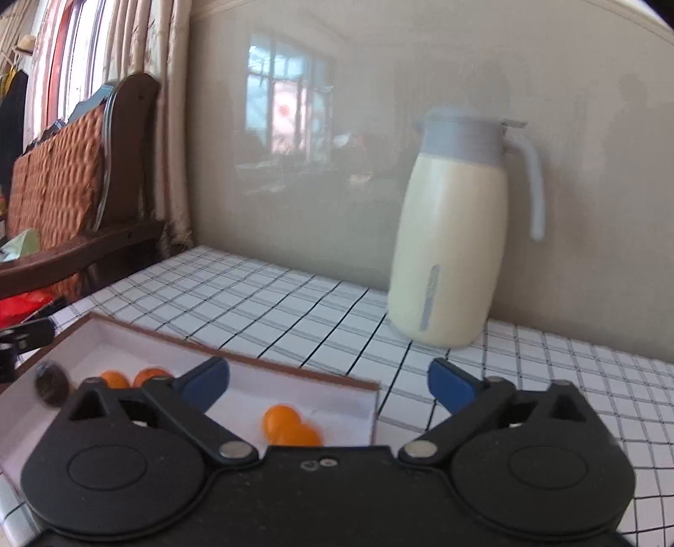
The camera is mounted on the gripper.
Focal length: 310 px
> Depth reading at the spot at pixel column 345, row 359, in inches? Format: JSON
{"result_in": 13}
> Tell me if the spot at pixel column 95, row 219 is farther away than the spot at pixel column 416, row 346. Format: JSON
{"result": true}
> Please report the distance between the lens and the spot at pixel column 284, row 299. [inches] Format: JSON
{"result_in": 18}
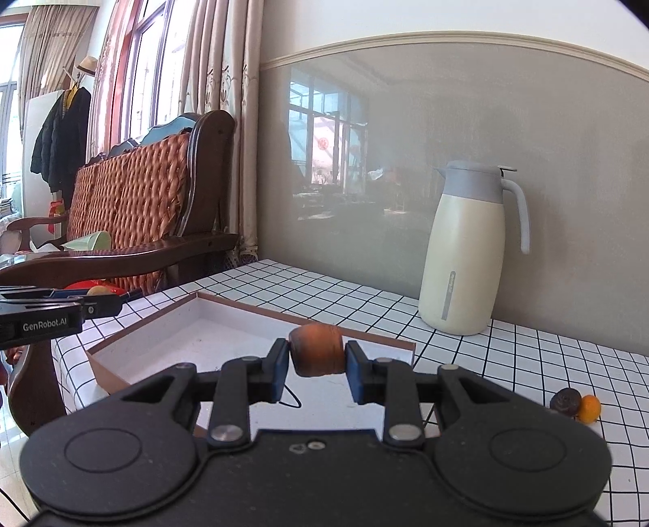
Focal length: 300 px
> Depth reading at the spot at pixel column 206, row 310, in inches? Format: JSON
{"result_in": 18}
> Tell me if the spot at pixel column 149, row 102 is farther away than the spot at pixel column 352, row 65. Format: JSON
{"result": true}
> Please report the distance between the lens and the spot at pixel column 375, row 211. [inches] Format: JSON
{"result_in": 25}
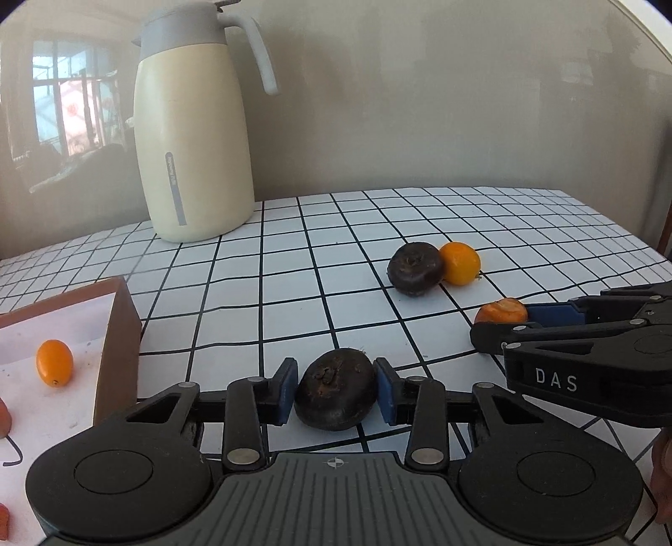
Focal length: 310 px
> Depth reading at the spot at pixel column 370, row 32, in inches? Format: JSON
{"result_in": 13}
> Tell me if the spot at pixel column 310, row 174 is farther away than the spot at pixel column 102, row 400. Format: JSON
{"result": true}
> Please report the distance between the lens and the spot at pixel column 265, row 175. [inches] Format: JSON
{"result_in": 17}
